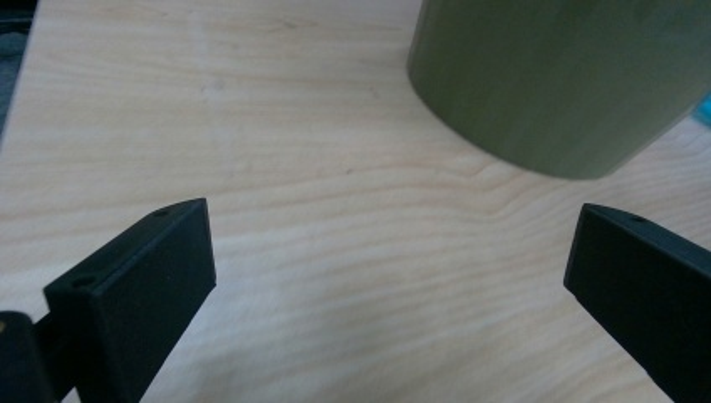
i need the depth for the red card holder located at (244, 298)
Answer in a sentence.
I can't find the red card holder in this picture.
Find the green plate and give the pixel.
I don't see a green plate.
